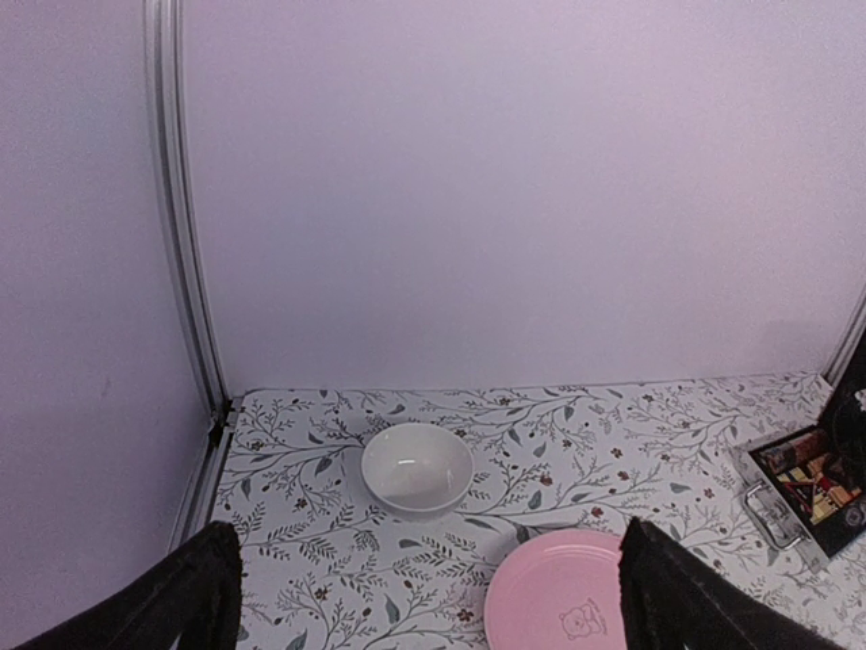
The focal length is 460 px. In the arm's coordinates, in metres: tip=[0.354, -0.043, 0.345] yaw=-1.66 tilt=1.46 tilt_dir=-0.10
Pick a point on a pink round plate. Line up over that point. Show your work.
Pink round plate: pixel (555, 589)
Spot straight below the gripper: below the picture
Gap right in the picture ≈ 0.152 m
Gap up in the picture ≈ 0.141 m
Picture right, in the arm's axes = (cos(yaw), sin(yaw)) = (cos(-1.66), sin(-1.66)) = (-0.089, -0.996)
Picture up, in the arm's axes = (-sin(yaw), cos(yaw)) = (0.996, -0.089)
Move = gap right × picture right + gap up × picture up = 0.152 × (-0.089, -0.996) + 0.141 × (0.996, -0.089) = (0.127, -0.164) m
Target = tip + move = (0.354, -0.043) + (0.127, -0.164) = (0.481, -0.207) m
Length of the move = √(0.127² + (-0.164)²) = 0.207 m
Lined up to begin with (within 0.02 m)? 0.207 ≥ 0.02, so no
